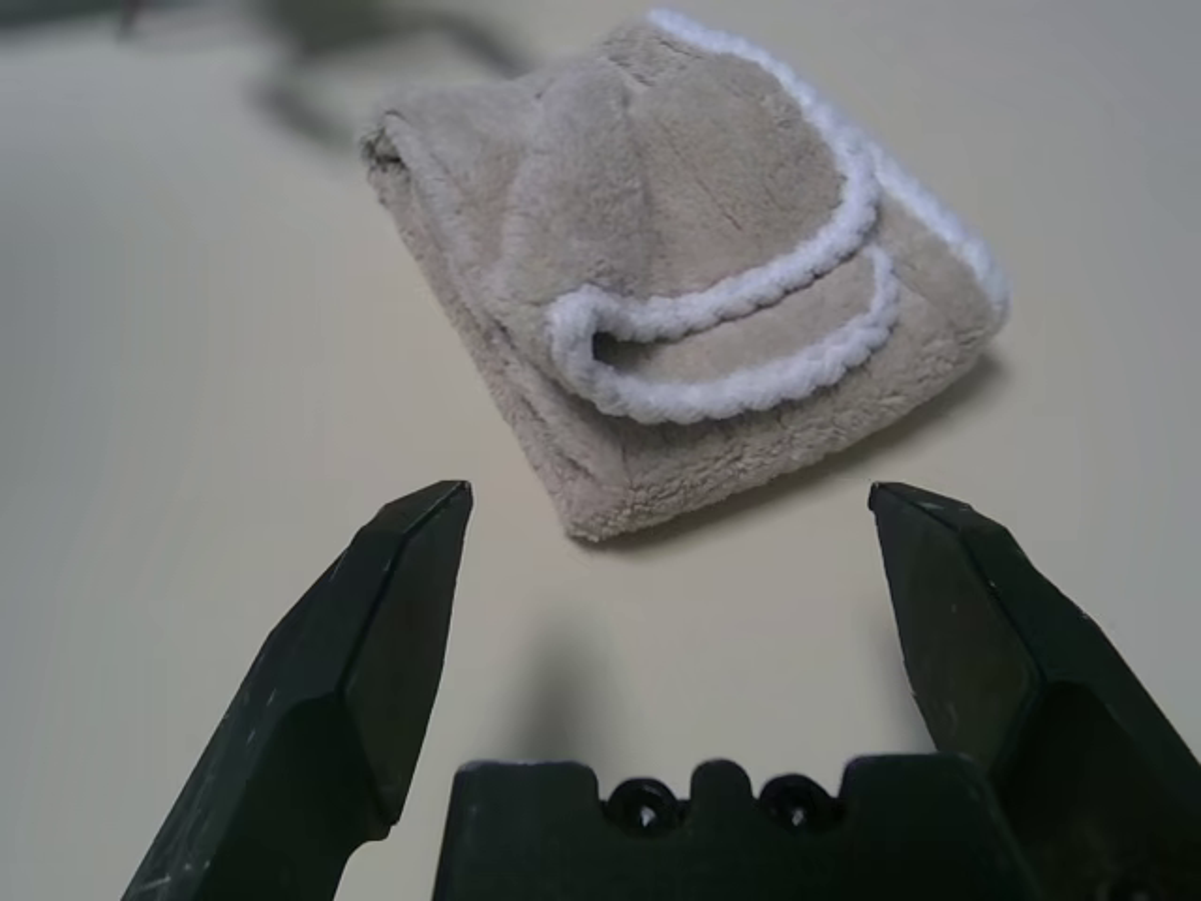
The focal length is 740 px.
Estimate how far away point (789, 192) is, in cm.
20.4
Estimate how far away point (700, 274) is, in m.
0.19
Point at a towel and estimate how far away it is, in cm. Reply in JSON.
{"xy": [699, 290], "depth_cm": 18.9}
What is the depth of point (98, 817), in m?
0.14
